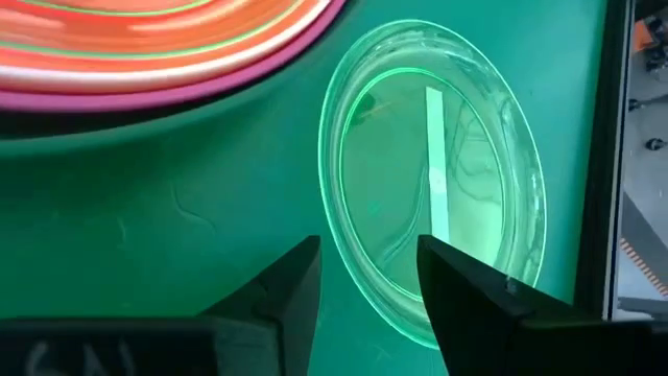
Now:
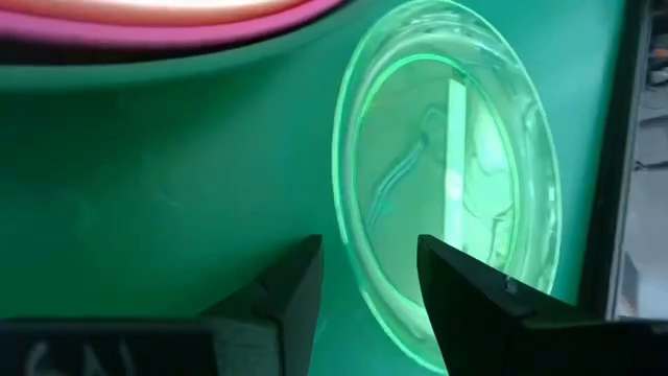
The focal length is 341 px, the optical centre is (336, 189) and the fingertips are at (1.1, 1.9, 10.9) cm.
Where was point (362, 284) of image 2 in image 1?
[358, 278]
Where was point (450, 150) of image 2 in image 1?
[431, 150]
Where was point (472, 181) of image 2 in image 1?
[455, 175]
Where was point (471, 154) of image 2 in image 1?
[453, 151]
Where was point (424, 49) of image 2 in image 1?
[396, 64]
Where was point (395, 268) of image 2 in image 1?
[388, 263]
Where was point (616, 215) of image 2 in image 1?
[610, 195]
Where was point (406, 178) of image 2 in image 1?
[390, 179]
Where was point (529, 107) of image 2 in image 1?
[504, 101]
